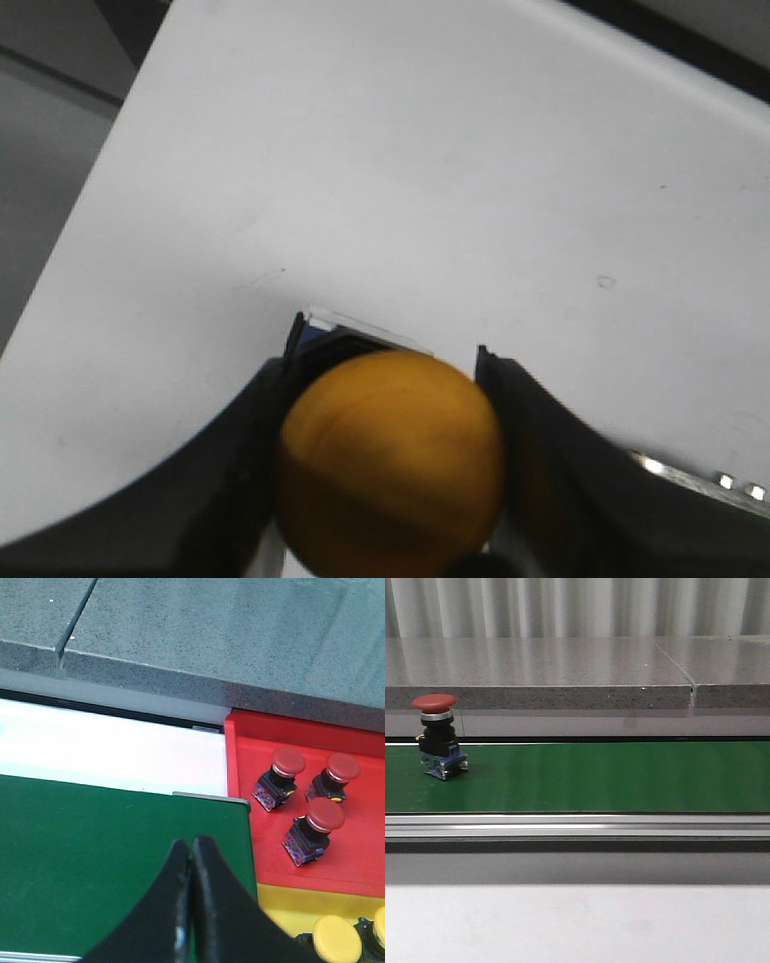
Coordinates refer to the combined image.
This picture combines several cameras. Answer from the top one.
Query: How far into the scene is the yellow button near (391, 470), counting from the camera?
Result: 95 mm.
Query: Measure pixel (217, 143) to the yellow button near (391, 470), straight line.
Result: 200 mm.
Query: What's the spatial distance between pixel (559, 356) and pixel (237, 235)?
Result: 156 mm.
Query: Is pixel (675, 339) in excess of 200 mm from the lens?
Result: Yes.
